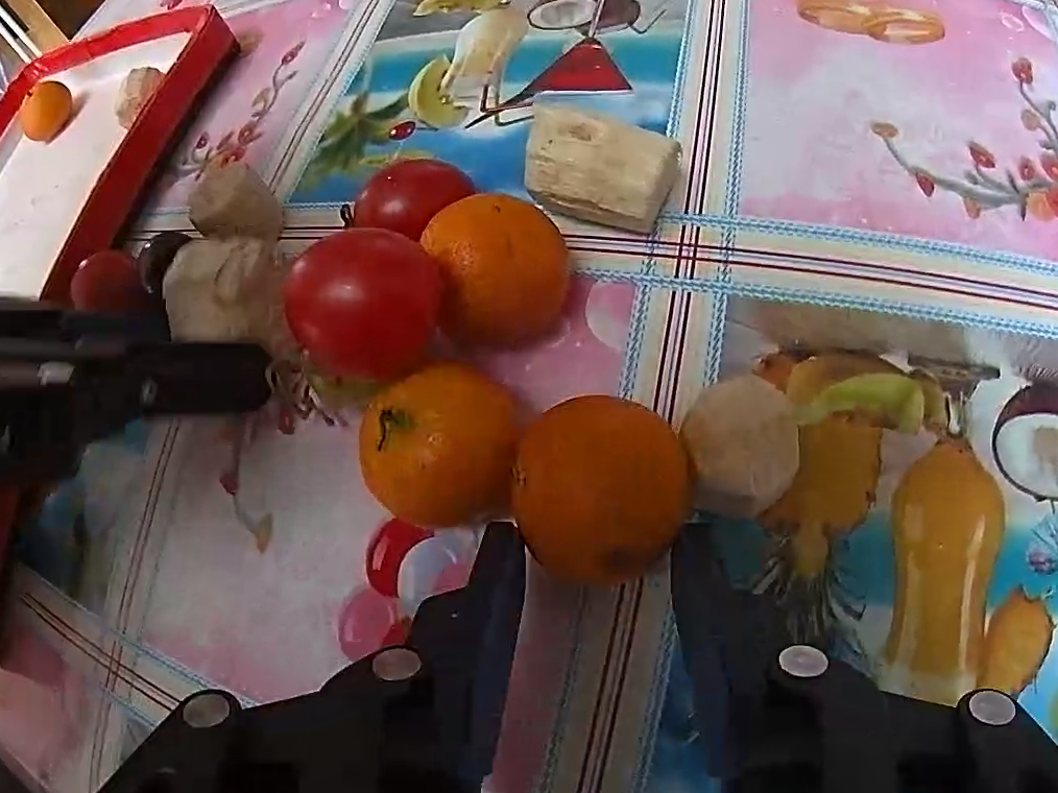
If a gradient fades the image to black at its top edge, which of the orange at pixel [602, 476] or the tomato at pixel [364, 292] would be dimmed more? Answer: the tomato
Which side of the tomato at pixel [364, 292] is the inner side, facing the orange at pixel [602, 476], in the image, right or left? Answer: right
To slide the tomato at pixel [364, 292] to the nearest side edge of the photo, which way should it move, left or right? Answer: left
